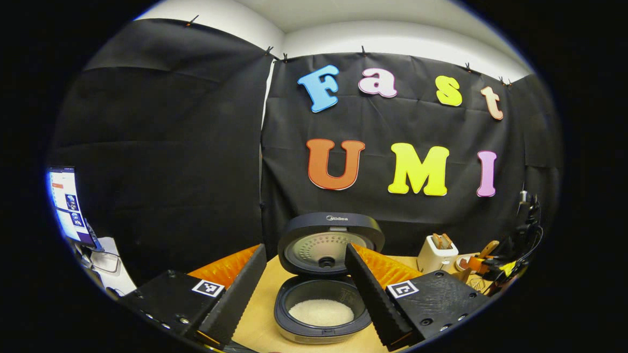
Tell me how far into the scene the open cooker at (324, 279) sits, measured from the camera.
Roughly 362 mm.
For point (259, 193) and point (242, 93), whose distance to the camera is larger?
Point (259, 193).
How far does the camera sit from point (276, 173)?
Roughly 1005 mm.
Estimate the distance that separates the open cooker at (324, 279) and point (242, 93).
Roughly 1048 mm.
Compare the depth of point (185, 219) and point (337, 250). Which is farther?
Point (185, 219).
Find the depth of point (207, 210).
Roughly 712 mm.
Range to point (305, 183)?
Roughly 957 mm.
